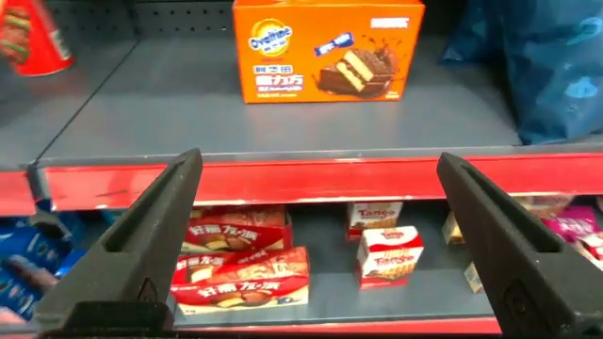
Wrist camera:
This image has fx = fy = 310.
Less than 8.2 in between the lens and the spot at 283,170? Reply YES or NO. NO.
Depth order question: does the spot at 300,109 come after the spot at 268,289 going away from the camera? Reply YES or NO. NO.
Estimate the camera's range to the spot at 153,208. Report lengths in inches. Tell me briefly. About 3.6 in from the camera.
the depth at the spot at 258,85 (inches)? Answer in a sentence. The camera is 13.1 in from the spot at 258,85.
